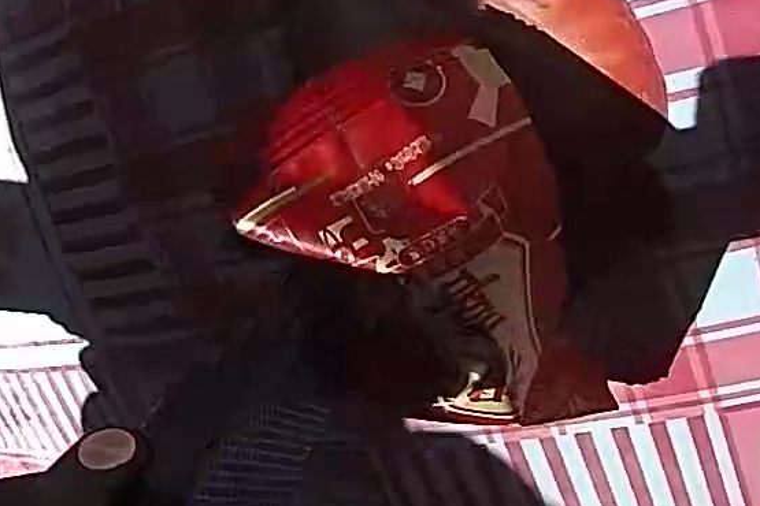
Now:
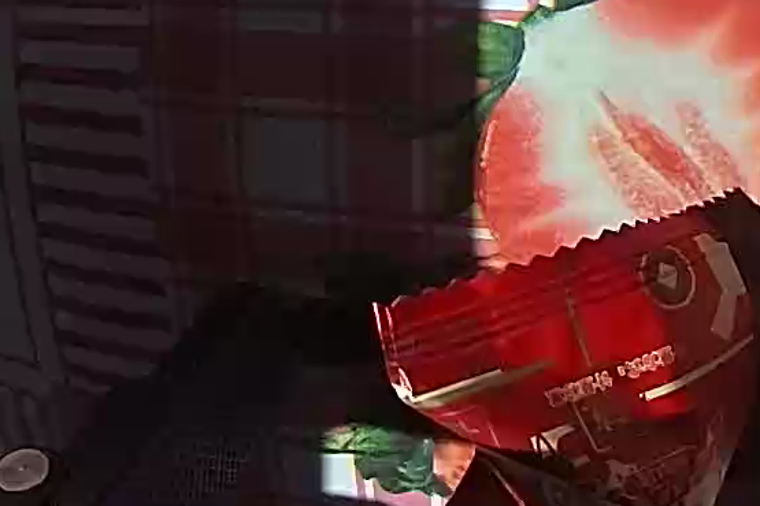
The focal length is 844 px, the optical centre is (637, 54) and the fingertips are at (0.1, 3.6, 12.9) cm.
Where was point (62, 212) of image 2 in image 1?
[64, 198]
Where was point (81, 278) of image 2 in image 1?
[89, 248]
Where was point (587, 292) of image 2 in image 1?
[346, 107]
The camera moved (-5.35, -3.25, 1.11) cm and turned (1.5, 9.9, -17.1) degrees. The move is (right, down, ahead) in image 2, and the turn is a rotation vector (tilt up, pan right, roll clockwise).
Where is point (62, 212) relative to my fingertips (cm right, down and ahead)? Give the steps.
Same point in image 1: (64, 198)
Lens distortion: too large to triangulate
Depth by eye ≈ 11.0 cm
Right of the camera ≈ -9.2 cm
Down from the camera ≈ 2.5 cm
From the fingertips = (right, down, depth) − fingertips = (-9.2, 2.5, 11.0) − (0.1, 3.6, 12.9) = (-9.3, -1.1, -1.9) cm
Would closing now pinch that exact spot? no
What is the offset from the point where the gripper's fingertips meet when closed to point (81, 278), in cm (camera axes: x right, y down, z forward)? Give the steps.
Same point in image 1: (89, 248)
Lens distortion: too large to triangulate
Depth by eye ≈ 11.2 cm
Right of the camera ≈ -9.0 cm
Down from the camera ≈ 3.6 cm
From the fingertips = (right, down, depth) − fingertips = (-9.0, 3.6, 11.2) − (0.1, 3.6, 12.9) = (-9.1, 0.0, -1.7) cm
Would closing now pinch that exact spot? no
